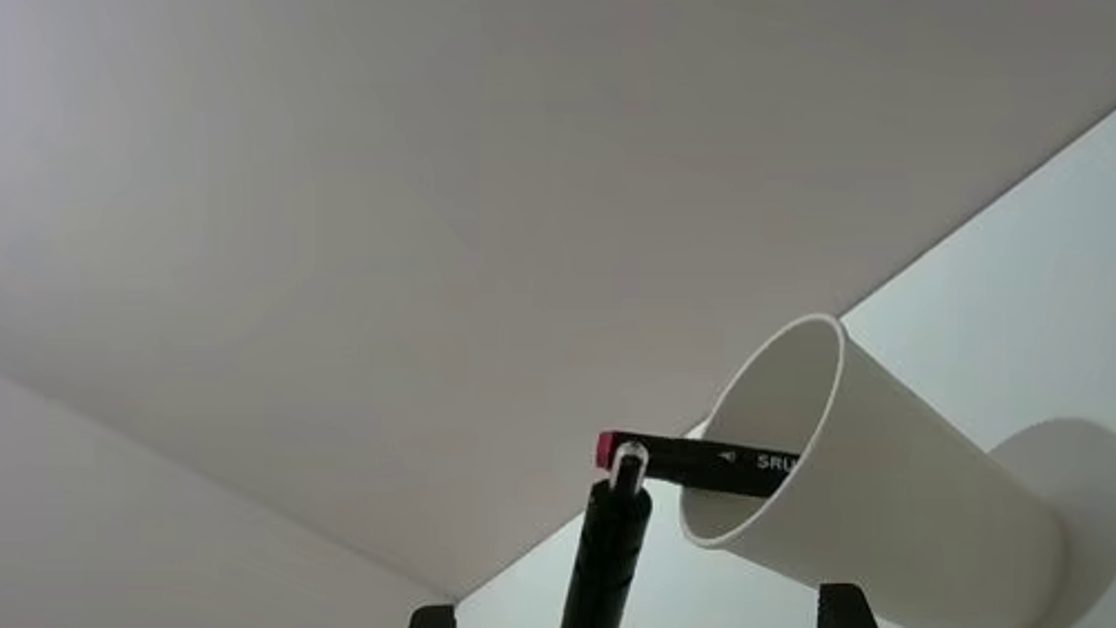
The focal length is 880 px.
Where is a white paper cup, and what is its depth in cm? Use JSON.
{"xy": [892, 506], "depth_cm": 26.5}
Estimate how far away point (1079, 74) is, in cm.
40.6
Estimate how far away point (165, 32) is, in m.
0.526
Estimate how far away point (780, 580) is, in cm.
46.7
